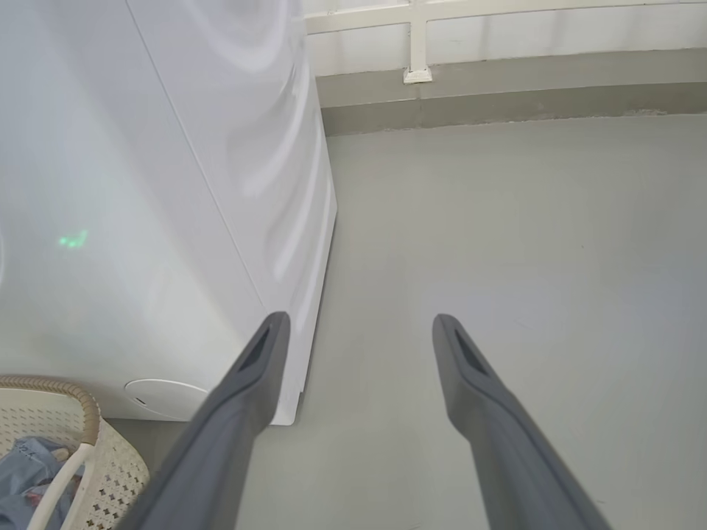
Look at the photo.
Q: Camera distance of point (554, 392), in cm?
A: 39.1 cm.
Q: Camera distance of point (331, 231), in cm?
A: 62.7 cm.
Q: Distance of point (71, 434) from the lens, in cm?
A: 38.7 cm.
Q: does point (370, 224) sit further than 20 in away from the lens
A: Yes.
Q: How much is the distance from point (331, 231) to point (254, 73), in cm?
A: 34.7 cm.
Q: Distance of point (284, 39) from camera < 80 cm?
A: Yes.
